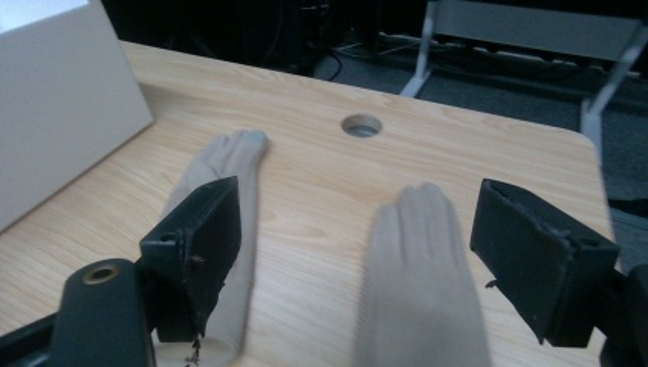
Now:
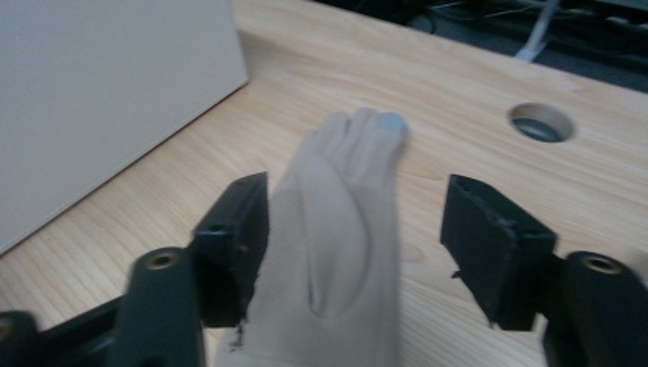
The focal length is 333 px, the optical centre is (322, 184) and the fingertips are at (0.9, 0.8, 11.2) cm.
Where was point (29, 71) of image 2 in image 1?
out of view
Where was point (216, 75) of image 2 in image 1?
[125, 118]
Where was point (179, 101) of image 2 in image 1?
[96, 140]
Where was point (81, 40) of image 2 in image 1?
[14, 100]
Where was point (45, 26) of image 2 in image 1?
out of view
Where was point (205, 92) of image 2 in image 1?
[118, 132]
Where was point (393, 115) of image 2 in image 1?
[258, 132]
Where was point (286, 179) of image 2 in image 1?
[180, 181]
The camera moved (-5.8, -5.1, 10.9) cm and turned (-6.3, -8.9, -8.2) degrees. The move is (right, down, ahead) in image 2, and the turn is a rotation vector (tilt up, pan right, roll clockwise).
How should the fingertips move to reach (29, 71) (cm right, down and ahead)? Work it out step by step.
In image 1: out of view, so can't triangulate
Depth ~ 18.0 cm
Right of the camera ~ -16.0 cm
Down from the camera ~ -6.2 cm
From the fingertips = (right, down, depth) - fingertips = (-16.0, -6.2, 18.0) - (0.9, 0.8, 11.2) = (-16.9, -7.0, 6.8) cm
Between the fingers? no
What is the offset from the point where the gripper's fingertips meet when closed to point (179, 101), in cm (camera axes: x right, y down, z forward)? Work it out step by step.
In image 1: (96, 140)
Lens distortion: small, but the parallax is too slight for a reliable depth
Depth ~ 26.6 cm
Right of the camera = (x - centre x) * depth / focal length = (179 - 322) * 26.6 / 333 = -11.4 cm
Down from the camera = (y - centre y) * depth / focal length = (101 - 184) * 26.6 / 333 = -6.6 cm
From the fingertips = (right, down, depth) - fingertips = (-11.4, -6.6, 26.6) - (0.9, 0.8, 11.2) = (-12.3, -7.4, 15.4) cm
Between the fingers? no
